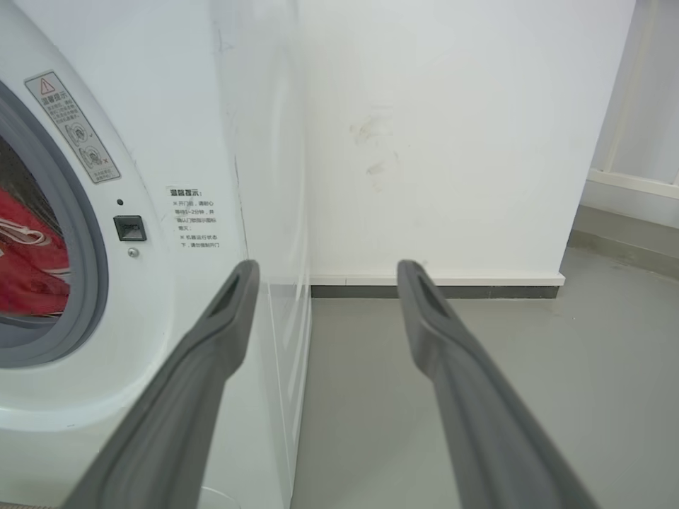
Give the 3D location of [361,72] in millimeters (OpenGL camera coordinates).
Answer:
(49, 403, -768)

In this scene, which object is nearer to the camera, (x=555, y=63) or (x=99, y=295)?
(x=99, y=295)

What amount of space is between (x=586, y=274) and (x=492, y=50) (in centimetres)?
78.4

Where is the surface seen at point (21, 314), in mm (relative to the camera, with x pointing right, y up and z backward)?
(-380, -73, -392)

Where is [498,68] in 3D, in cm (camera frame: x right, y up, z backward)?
(34.3, 40.4, -76.0)

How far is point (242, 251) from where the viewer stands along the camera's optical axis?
0.888 feet

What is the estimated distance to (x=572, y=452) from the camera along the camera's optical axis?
599mm

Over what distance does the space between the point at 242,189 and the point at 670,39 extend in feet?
4.912

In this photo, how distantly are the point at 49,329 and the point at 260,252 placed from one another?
0.830ft

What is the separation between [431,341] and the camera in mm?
89

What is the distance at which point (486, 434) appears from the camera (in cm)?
6.7

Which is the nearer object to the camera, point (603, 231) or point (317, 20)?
point (317, 20)

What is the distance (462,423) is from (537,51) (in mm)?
907

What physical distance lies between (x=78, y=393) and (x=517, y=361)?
2.731 feet

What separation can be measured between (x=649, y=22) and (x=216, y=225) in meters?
1.531

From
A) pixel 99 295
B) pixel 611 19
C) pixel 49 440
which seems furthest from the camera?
pixel 611 19

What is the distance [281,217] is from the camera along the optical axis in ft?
1.381

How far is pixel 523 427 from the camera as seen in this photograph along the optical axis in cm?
6.6

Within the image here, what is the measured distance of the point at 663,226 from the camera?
1293mm

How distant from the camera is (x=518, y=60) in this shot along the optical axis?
29.59 inches

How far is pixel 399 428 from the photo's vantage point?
2.175 feet

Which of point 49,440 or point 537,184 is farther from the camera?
point 537,184

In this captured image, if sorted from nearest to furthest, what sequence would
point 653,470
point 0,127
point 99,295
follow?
point 0,127
point 99,295
point 653,470
